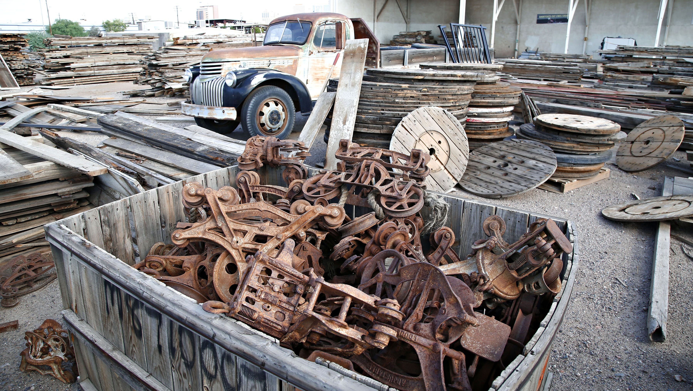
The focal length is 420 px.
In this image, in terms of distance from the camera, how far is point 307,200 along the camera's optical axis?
2.75 metres

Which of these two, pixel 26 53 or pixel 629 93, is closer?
pixel 629 93

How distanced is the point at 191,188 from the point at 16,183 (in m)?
2.69

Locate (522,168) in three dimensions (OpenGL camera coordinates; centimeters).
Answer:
(220, 33, -531)

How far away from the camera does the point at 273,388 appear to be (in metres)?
1.48

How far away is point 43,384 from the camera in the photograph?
2559 millimetres

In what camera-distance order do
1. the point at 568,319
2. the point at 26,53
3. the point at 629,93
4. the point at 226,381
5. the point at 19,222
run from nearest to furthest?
1. the point at 226,381
2. the point at 568,319
3. the point at 19,222
4. the point at 629,93
5. the point at 26,53

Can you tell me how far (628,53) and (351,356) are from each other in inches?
590

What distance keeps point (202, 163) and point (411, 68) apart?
16.7ft

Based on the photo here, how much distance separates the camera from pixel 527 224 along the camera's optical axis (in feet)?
8.21

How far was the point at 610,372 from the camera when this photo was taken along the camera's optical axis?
8.71 feet

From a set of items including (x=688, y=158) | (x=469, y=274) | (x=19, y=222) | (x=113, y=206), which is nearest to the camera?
(x=469, y=274)

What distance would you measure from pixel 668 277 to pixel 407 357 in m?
3.00

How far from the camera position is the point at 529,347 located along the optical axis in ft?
4.92

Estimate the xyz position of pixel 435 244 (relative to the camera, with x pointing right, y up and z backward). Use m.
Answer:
(0.58, -0.32, -2.75)

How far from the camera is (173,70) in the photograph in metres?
14.0

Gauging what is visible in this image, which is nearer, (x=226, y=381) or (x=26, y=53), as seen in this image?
(x=226, y=381)

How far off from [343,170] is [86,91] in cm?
1341

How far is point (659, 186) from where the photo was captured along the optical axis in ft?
18.4

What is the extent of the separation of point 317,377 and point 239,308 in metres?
0.46

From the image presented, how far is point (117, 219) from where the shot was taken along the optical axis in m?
2.60

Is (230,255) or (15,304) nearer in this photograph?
(230,255)

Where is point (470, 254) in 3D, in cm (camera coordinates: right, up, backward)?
(72, -34, -245)
